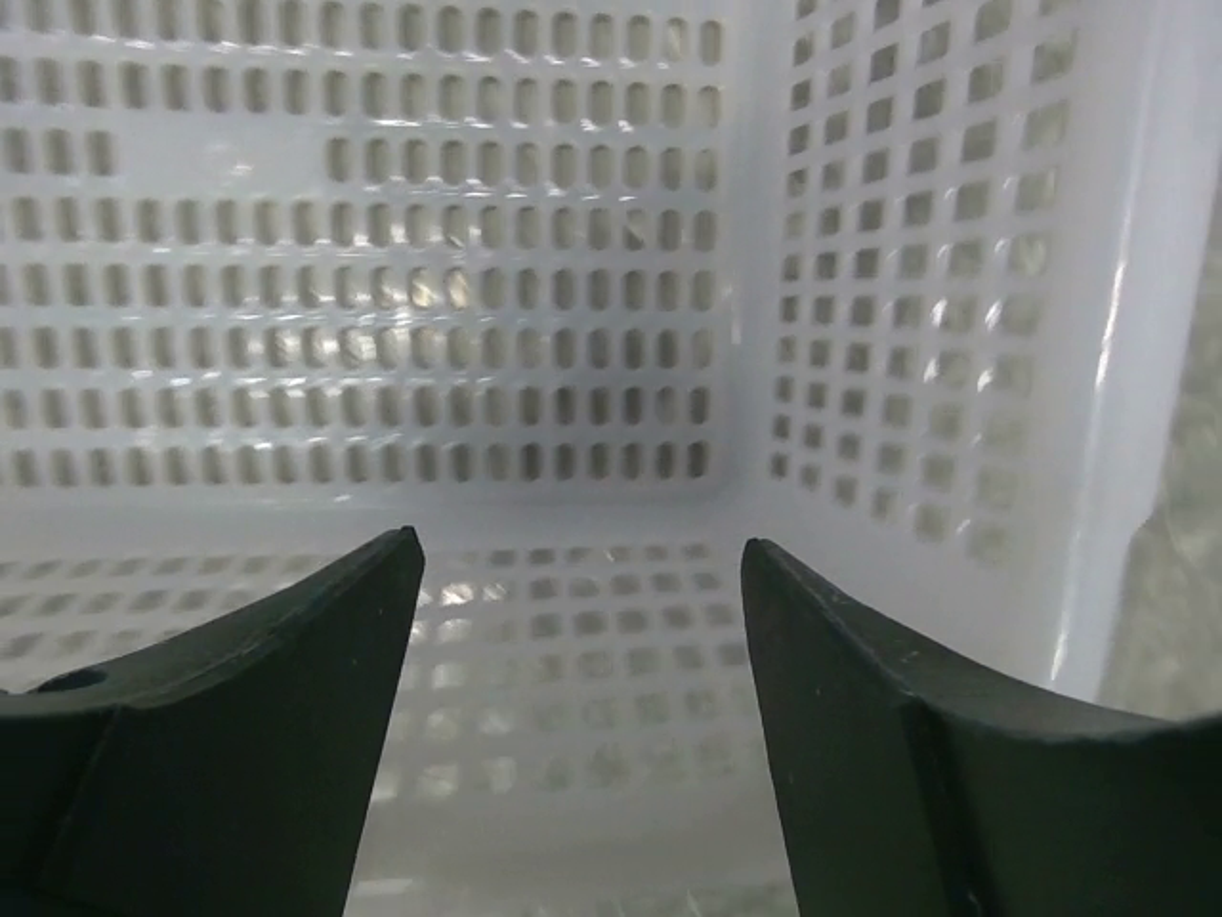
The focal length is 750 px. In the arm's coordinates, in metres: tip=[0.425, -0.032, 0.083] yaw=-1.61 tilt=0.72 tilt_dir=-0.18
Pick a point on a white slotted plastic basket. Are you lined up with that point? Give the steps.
White slotted plastic basket: at (587, 291)
Going straight down, the gripper lands at: (559, 482)
Error right in the image ≈ 0.008 m
Error up in the image ≈ 0.055 m
Image right, in the arm's axes = (cos(yaw), sin(yaw)) = (cos(-1.61), sin(-1.61)) = (-0.039, -0.999)
Image up, in the arm's axes = (-sin(yaw), cos(yaw)) = (0.999, -0.039)
Move = error right × image right + error up × image up = 0.008 × (-0.039, -0.999) + 0.055 × (0.999, -0.039) = (0.055, -0.010) m
Target = tip + move = (0.425, -0.032) + (0.055, -0.010) = (0.480, -0.042) m
Distance to move = √(0.055² + (-0.010)²) = 0.056 m
Lined up (within 0.02 m)? 0.056 ≥ 0.02, so no
